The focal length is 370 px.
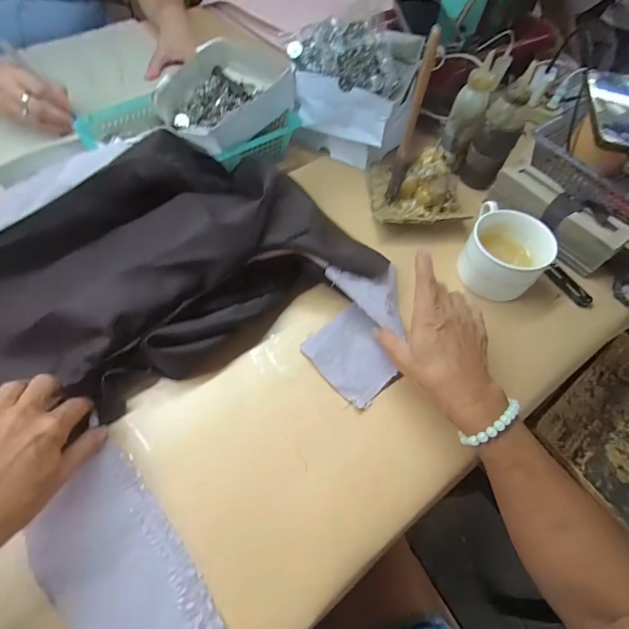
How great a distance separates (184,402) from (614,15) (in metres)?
1.378

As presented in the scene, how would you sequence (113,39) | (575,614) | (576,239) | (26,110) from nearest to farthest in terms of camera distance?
(575,614) < (576,239) < (26,110) < (113,39)

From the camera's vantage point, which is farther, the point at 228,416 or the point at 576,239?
the point at 576,239

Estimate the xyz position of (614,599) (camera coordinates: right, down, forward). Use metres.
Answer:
(0.204, 0.194, 0.248)

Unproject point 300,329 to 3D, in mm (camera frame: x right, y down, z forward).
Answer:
(-16, 17, 397)

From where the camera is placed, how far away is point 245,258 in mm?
356

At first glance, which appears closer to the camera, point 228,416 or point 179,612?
point 179,612

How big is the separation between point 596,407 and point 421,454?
1.179 feet

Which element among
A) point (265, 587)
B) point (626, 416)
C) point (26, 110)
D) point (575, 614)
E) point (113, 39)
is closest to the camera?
point (575, 614)

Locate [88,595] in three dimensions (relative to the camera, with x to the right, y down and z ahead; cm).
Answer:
(-16.8, 20.8, 27.1)

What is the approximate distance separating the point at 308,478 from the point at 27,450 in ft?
0.747

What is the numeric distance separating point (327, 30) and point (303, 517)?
0.541m

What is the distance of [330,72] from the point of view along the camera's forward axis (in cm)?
44.6

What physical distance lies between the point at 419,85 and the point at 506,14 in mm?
388

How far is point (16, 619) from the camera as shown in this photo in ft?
0.861

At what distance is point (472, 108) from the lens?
46.0 centimetres

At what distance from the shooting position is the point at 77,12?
2.256 feet

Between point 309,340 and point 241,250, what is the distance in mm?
115

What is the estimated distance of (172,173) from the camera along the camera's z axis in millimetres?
362

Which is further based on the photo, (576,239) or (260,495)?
(576,239)

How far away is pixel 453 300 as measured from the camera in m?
0.347

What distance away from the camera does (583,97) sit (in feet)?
1.661

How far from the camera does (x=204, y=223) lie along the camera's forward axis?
331 mm
